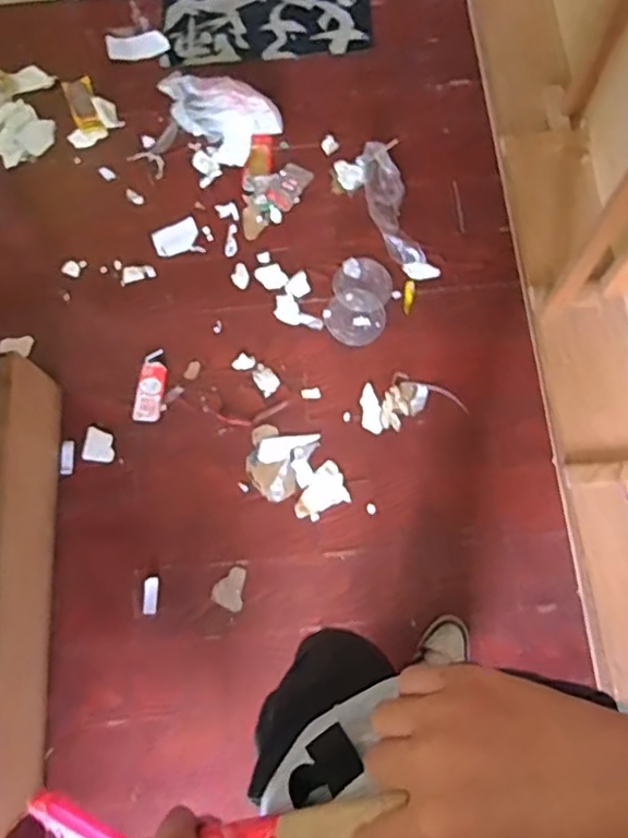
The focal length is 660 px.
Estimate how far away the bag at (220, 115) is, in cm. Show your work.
Edges: (160, 81), (246, 160)
Actual span ≈ 29.8 cm
Apparent span = √((246 − 160)² + (160 − 81)²) = 117 px
Distance from the camera = focal length × actual span / apparent span = 660 × 29.8 / 117 = 168.1 cm
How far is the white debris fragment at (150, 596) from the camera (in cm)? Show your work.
Edges: (151, 576), (149, 616)
Actual span ≈ 8.4 cm
Apparent span = √((151 − 149)² + (616 − 576)²) = 40 px
Distance from the camera = focal length × actual span / apparent span = 660 × 8.4 / 40 = 138.6 cm
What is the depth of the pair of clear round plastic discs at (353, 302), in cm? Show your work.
Edges: (357, 257), (357, 347)
Actual span ≈ 20.9 cm
Apparent span = 347 − 257 = 90 px
Distance from the camera = focal length × actual span / apparent span = 660 × 20.9 / 90 = 153.3 cm
